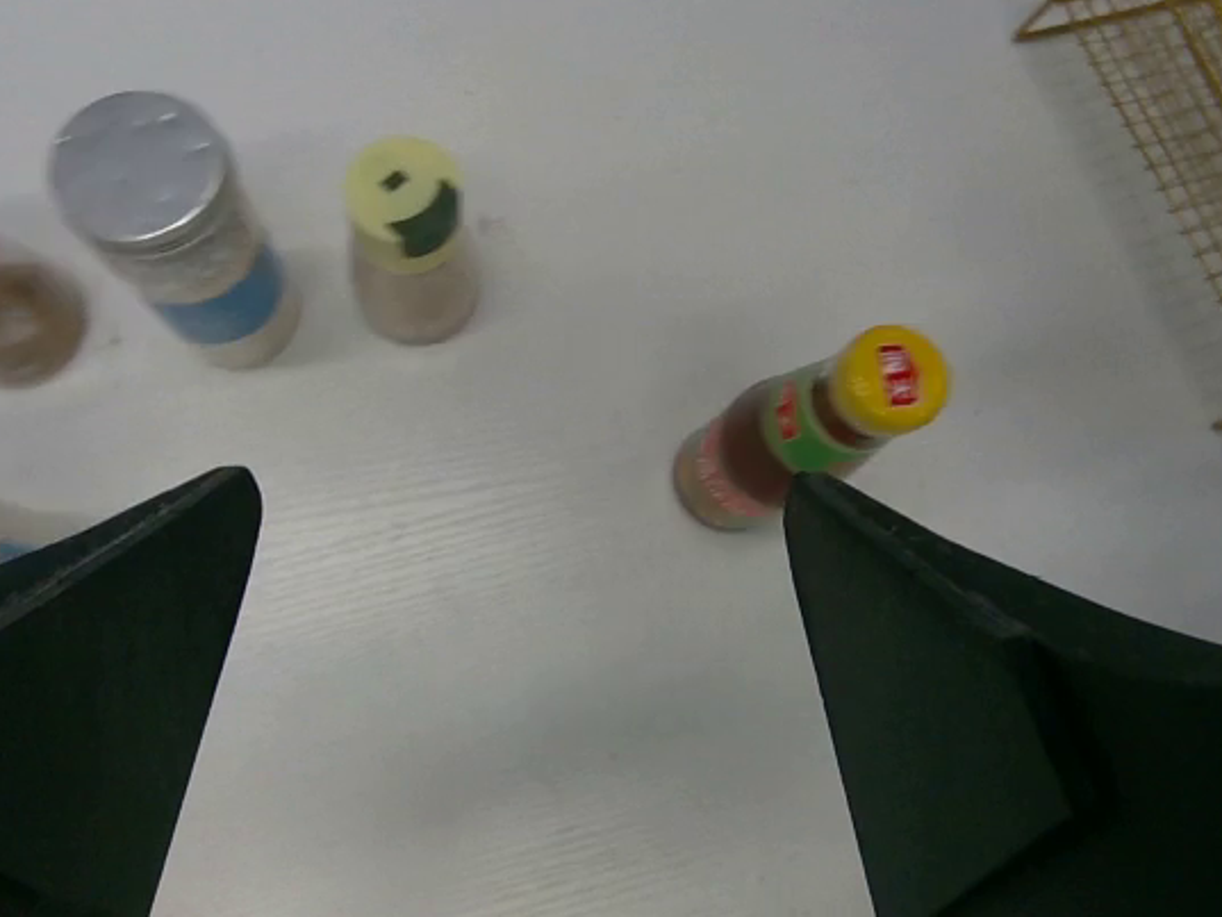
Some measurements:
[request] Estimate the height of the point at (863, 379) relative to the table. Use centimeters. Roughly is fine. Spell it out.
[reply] Nineteen centimetres
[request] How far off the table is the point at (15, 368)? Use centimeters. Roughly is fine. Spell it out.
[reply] Two centimetres
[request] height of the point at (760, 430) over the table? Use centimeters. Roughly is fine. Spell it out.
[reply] Thirteen centimetres
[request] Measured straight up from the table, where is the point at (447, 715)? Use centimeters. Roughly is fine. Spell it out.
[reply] Zero centimetres
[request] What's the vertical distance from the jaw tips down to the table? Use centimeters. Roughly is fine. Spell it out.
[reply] Twenty-eight centimetres
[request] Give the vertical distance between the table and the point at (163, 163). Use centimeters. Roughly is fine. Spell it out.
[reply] Fifteen centimetres
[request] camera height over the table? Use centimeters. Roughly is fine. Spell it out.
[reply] Forty-two centimetres
